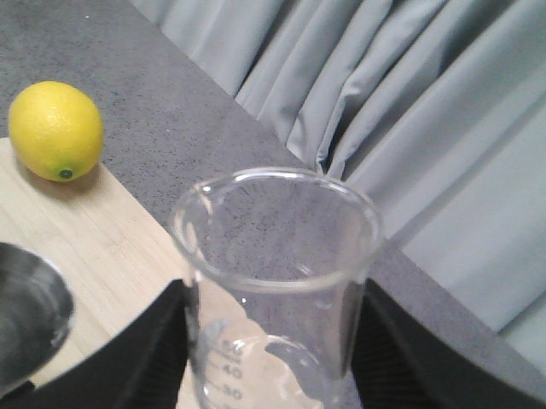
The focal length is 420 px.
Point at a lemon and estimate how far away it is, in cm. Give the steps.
Position in the image: (54, 119)
Edge pixels: (55, 82), (55, 180)
Span in pixels = 180 − 82 = 98 px
Actual span ≈ 7.4 cm
Distance from the camera = focal length × actual span ÷ span in pixels = 420 × 7.4 ÷ 98 = 31.7 cm
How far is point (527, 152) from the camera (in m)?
0.53
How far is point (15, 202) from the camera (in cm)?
29.1
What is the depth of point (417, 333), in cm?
8.4
